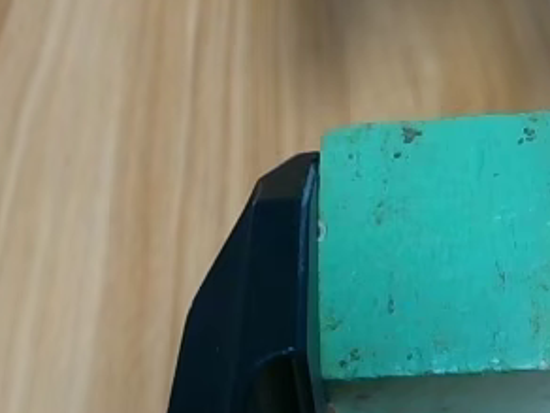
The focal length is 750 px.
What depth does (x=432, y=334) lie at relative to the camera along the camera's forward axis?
97mm

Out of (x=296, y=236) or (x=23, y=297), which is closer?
(x=296, y=236)

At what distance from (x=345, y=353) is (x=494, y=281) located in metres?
0.02

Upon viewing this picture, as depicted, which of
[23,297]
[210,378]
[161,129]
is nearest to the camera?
[210,378]

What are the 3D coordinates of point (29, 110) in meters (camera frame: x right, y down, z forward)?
(-0.091, -0.036, 0.284)

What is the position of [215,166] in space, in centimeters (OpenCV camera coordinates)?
(-2.0, -1.4, 25.6)

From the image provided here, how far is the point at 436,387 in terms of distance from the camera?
0.10 metres

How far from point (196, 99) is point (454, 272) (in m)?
0.19

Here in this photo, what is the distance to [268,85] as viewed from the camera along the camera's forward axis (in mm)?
271

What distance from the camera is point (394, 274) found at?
0.337 feet

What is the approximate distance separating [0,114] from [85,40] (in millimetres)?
44

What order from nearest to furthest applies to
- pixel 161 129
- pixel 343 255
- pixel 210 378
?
pixel 210 378, pixel 343 255, pixel 161 129

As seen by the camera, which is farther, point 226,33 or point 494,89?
point 226,33

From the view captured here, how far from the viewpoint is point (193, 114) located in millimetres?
270

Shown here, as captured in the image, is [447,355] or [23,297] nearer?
[447,355]

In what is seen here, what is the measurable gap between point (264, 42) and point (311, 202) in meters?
0.18

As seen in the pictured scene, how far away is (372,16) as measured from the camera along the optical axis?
11.13 inches

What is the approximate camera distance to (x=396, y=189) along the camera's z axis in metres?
0.11

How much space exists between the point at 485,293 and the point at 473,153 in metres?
0.02

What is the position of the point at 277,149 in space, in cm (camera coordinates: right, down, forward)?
(0.1, -2.0, 25.5)

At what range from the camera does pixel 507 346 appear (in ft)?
0.31

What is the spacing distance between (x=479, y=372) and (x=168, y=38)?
22.8 cm

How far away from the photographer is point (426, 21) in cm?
27.6
